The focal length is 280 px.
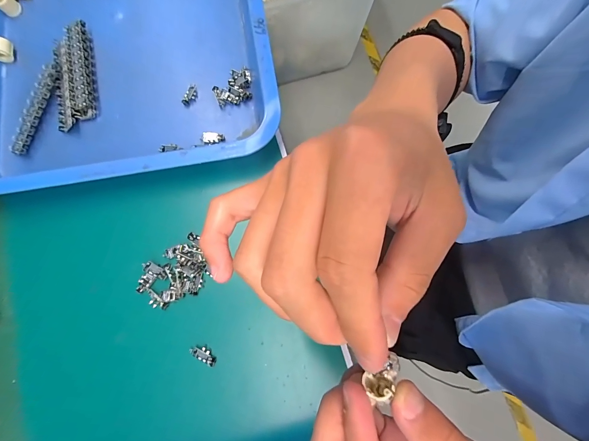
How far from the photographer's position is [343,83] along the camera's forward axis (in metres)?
1.159

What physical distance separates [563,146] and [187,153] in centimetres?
32.8

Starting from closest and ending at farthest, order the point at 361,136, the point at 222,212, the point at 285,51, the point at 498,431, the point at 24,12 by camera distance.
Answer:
1. the point at 361,136
2. the point at 222,212
3. the point at 24,12
4. the point at 498,431
5. the point at 285,51

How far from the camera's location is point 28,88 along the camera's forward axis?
31.4 cm

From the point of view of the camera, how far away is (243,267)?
0.383ft

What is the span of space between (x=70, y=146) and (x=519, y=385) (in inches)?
21.68

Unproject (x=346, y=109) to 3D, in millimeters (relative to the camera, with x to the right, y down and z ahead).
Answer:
(202, -441, 1117)

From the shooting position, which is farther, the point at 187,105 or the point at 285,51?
the point at 285,51

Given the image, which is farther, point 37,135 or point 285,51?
point 285,51

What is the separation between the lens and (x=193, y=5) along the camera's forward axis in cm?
35.0

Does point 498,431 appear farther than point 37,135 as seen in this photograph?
Yes

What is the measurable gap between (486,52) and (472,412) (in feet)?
2.091

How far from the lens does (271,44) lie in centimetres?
95.5

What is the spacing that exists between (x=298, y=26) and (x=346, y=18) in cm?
16.4

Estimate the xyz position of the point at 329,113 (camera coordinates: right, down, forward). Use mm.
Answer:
(136, -424, 1114)

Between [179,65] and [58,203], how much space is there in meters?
0.205

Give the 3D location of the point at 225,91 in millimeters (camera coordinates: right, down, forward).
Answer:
(-79, -148, 321)

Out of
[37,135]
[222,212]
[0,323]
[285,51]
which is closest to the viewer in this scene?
[222,212]

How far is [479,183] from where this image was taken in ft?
1.094

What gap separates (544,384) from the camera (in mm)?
277

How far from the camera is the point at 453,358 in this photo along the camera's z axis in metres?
0.428

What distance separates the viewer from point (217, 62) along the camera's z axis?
327mm

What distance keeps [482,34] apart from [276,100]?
7.61 inches
